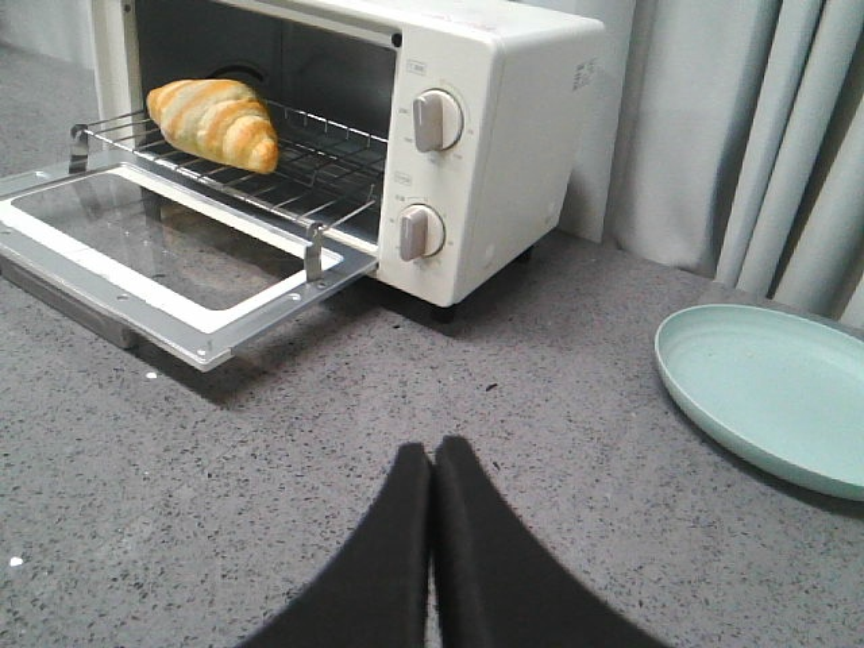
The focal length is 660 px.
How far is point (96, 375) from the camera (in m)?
0.388
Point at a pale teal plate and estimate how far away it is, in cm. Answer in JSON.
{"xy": [770, 381], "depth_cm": 48.1}
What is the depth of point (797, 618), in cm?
31.1
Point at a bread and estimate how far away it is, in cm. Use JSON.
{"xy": [213, 120], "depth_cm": 48.1}
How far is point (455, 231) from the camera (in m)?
0.428
